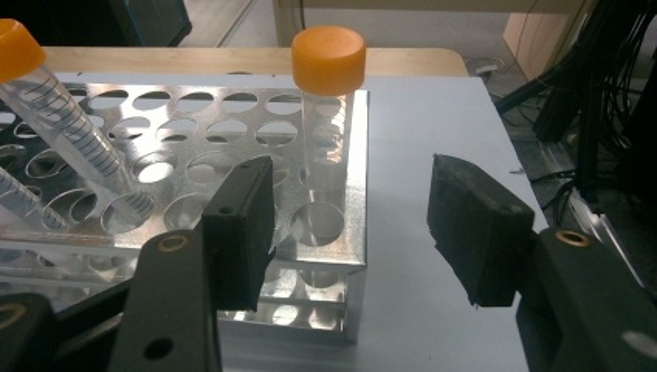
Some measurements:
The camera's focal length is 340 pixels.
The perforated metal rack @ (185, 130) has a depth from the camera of 15.4 cm.
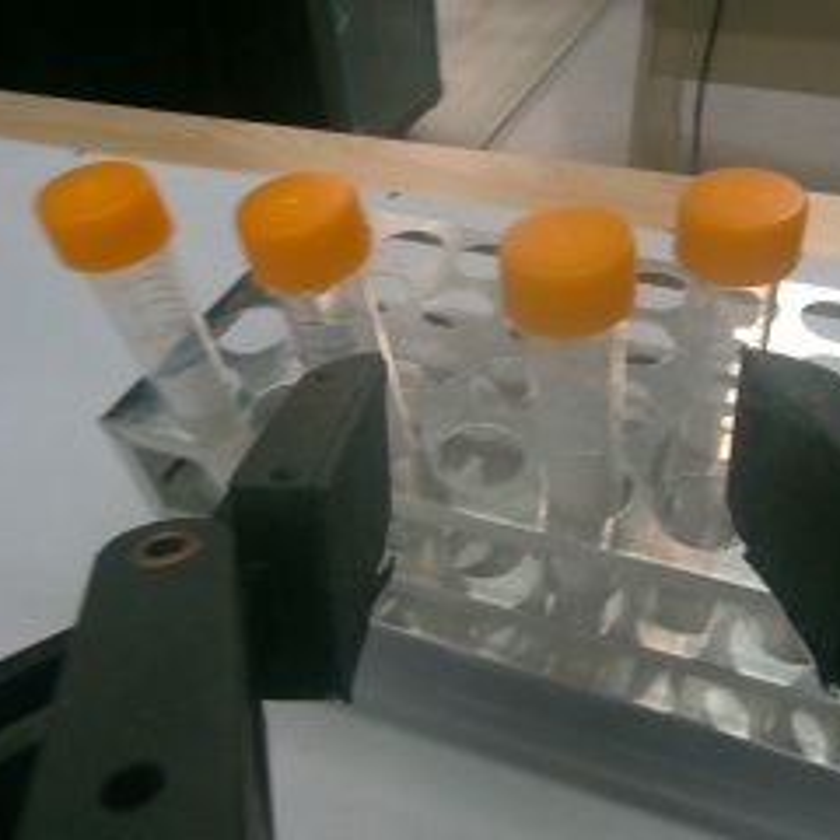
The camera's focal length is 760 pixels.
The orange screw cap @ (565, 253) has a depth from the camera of 11.1 cm.
